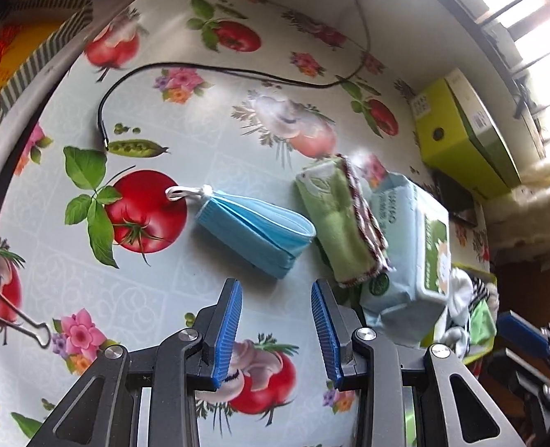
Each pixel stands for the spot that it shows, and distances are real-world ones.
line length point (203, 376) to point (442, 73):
56 cm.
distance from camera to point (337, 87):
32 cm.
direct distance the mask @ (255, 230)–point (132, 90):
18 cm.
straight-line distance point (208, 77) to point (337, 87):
19 cm.
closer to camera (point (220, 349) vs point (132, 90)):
Point (220, 349).
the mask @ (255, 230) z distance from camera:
19 cm.
